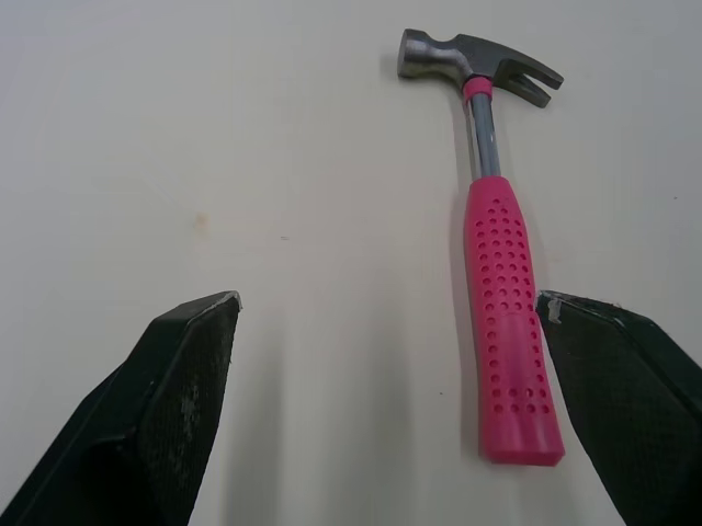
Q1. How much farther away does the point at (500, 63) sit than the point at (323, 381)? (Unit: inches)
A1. 2.1

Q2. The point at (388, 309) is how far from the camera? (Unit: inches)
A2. 6.1

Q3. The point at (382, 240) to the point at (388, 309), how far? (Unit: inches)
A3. 1.0

